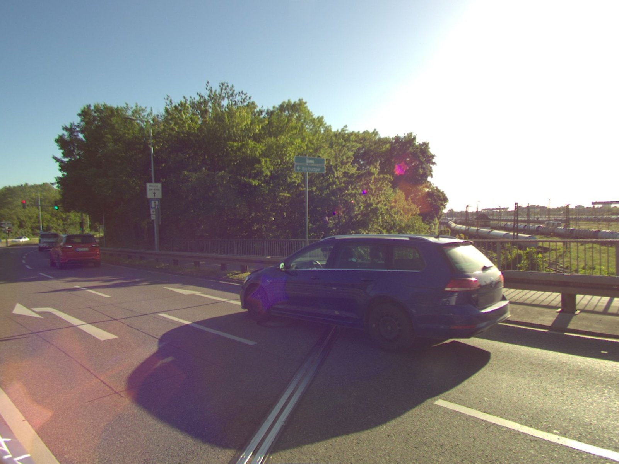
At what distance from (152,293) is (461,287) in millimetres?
8473

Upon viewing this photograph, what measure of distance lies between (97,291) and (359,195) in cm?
1310

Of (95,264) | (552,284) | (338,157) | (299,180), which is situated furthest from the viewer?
(338,157)

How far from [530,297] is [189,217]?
74.3 ft

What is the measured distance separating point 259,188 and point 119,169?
1190 centimetres

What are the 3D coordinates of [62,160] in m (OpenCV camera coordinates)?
(-22.47, -6.31, 34.39)

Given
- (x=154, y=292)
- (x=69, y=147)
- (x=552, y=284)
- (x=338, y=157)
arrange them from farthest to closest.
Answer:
(x=69, y=147) → (x=338, y=157) → (x=154, y=292) → (x=552, y=284)

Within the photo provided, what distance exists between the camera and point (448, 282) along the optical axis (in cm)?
438

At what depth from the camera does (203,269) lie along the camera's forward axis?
50.5ft

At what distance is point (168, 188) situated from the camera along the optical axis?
25590 millimetres

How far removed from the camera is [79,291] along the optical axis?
10663mm

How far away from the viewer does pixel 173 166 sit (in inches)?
884

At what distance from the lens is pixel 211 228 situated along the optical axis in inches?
828

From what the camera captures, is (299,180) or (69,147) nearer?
(299,180)

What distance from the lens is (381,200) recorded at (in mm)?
21653

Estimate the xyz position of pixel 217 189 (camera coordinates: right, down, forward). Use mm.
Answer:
(-5211, -2355, 21624)

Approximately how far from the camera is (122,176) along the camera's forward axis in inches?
1056

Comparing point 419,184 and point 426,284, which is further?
point 419,184

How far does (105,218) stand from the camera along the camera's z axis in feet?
124

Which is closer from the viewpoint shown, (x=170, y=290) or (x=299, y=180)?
(x=170, y=290)

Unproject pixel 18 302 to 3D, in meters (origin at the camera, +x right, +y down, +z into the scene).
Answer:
(-6.86, 1.62, 8.89)

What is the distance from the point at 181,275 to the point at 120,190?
14.6 m

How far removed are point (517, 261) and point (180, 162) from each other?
21.4m
